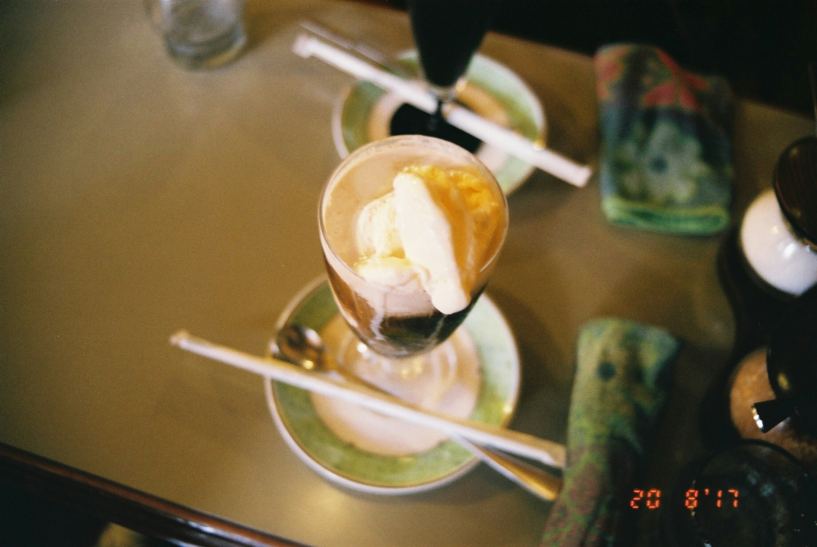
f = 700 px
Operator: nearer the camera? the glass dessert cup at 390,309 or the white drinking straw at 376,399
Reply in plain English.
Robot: The glass dessert cup is the nearer one.
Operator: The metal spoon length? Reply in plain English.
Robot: Looks like 171 mm.
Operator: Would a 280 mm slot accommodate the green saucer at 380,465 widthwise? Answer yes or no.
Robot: yes
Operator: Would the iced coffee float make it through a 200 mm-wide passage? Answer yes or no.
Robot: yes
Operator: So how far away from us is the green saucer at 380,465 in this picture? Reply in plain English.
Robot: It's about 347 mm away.
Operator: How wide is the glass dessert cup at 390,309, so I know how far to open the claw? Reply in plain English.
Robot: It measures about 76 mm.
